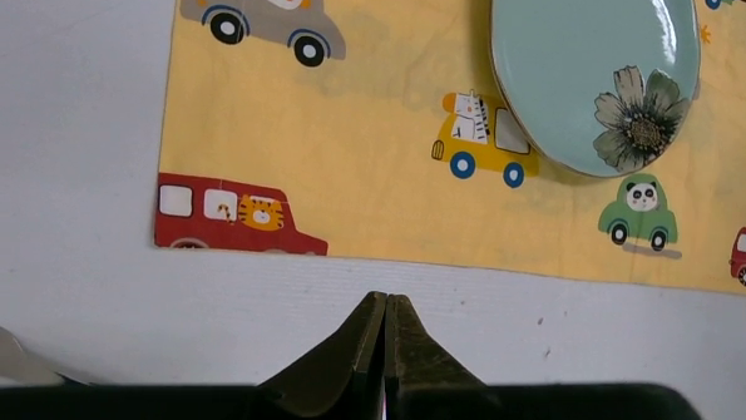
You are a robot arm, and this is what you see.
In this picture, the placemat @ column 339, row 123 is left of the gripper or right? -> Left
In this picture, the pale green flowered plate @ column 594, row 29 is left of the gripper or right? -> Right
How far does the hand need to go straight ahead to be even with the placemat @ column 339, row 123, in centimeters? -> 16.6 cm
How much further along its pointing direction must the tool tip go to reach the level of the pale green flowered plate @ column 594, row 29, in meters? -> 0.274 m
